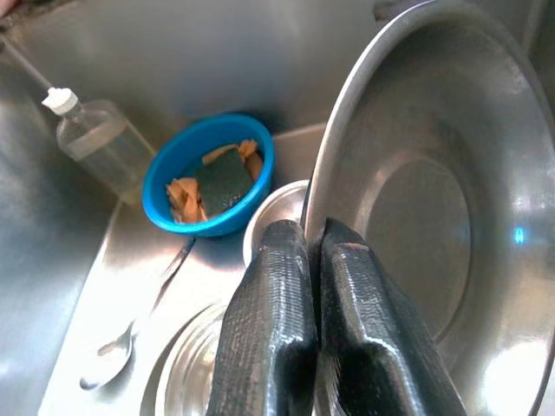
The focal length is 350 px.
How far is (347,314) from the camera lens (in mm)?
62

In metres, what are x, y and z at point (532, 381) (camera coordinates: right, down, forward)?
(0.121, 0.084, 0.162)

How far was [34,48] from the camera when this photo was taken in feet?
1.181

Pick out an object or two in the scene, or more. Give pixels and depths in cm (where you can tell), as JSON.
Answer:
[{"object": "small clear bottle", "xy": [96, 139]}, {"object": "small steel cup", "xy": [273, 209], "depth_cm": 34.8}, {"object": "blue bowl", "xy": [209, 178], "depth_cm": 41.3}, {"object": "spoon", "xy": [131, 339], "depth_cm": 35.0}]

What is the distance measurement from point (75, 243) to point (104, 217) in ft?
0.172

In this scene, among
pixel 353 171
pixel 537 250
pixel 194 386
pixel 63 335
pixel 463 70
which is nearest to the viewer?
pixel 353 171

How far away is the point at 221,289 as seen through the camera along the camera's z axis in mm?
354

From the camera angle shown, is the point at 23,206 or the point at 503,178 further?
the point at 23,206

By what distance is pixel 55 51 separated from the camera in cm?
36.3

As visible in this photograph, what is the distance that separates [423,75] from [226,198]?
274 millimetres

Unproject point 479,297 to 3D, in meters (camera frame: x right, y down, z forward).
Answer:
(0.106, 0.049, 0.180)

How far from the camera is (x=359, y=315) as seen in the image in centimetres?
6.1

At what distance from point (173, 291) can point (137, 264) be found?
6.4cm

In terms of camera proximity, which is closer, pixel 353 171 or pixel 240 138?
pixel 353 171

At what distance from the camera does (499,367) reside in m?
0.169

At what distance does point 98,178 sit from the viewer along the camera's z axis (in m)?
0.424

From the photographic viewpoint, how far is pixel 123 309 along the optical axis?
1.219 ft

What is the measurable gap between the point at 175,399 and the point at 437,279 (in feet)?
0.769
